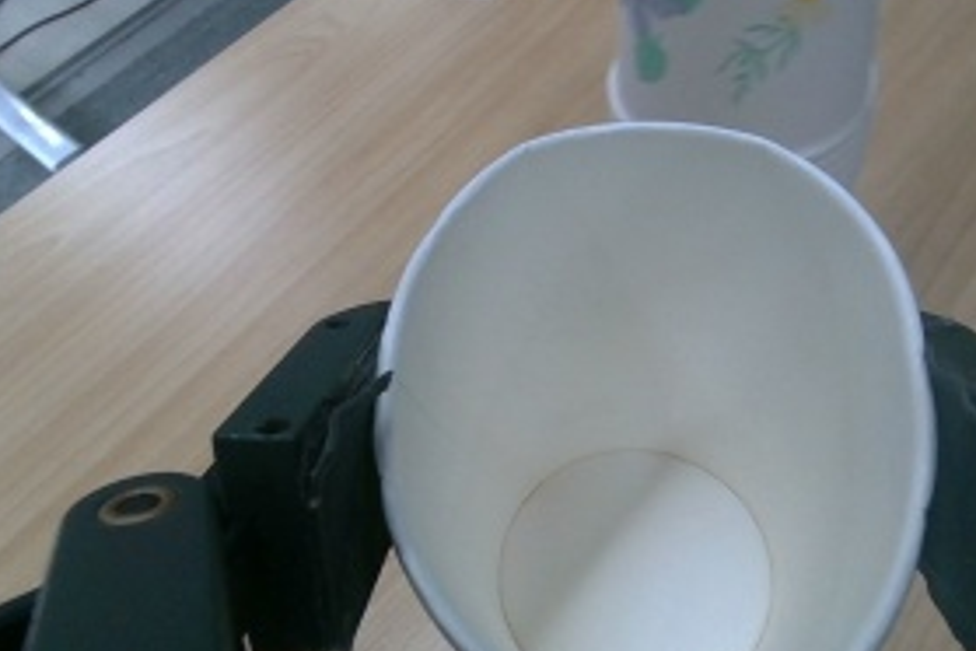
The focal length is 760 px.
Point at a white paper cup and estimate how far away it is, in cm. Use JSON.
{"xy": [743, 19], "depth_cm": 16.2}
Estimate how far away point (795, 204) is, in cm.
10.3
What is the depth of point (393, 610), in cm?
24.3
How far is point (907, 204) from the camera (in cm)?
30.3
